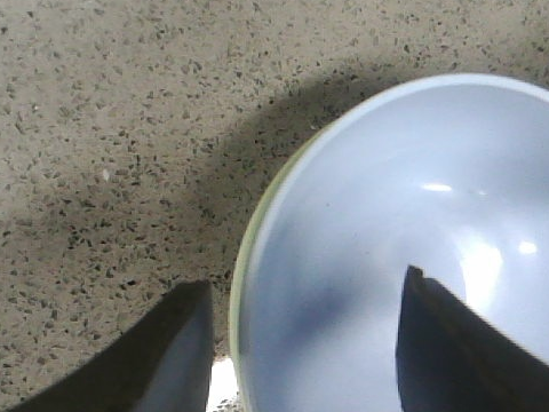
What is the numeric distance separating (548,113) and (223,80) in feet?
0.374

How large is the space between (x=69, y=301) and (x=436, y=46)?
0.560ft

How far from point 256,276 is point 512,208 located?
0.105 metres

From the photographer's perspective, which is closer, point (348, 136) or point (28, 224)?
point (348, 136)

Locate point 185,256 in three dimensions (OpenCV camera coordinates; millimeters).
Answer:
(-32, 18, 207)

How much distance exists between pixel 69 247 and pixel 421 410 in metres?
0.139

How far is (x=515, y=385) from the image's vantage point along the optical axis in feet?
0.252

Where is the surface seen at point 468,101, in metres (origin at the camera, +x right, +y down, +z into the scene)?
(0.056, -0.030, 0.158)

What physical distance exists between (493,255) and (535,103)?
0.253ft

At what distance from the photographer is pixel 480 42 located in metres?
0.230

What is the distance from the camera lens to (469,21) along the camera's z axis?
0.229 m

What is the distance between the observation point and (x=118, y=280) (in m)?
0.203

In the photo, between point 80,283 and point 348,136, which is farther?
point 80,283

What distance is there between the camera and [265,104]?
0.214 m

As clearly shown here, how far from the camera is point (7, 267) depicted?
7.77 inches

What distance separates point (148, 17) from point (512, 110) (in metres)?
0.132

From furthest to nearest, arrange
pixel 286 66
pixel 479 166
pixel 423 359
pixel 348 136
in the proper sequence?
pixel 286 66, pixel 479 166, pixel 348 136, pixel 423 359

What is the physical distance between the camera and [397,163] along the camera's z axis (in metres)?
0.193

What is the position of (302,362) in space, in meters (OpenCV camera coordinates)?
(0.010, 0.053, 0.194)

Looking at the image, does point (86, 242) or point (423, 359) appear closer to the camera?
point (423, 359)

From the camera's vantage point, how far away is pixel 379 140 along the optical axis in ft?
0.575

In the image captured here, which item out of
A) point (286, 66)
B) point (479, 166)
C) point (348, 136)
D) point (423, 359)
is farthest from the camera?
point (286, 66)

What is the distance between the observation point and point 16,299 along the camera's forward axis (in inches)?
7.77
